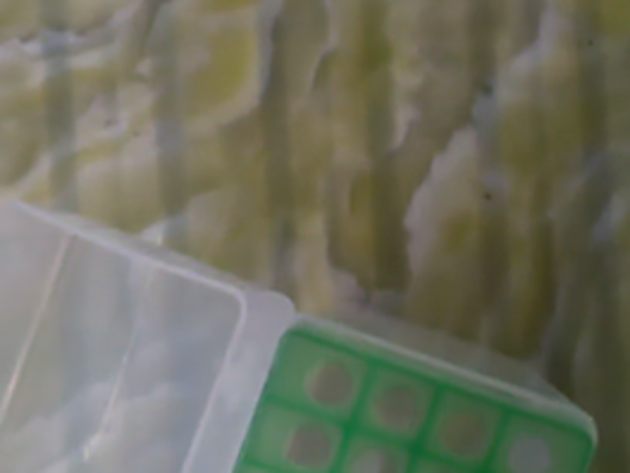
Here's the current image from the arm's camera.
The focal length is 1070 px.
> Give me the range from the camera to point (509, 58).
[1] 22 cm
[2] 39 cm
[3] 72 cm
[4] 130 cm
2
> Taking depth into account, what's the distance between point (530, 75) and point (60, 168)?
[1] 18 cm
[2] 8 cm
1
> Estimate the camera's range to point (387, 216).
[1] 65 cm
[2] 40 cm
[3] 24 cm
2
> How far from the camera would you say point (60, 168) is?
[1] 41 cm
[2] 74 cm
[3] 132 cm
1
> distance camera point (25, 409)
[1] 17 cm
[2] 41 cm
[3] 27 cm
2
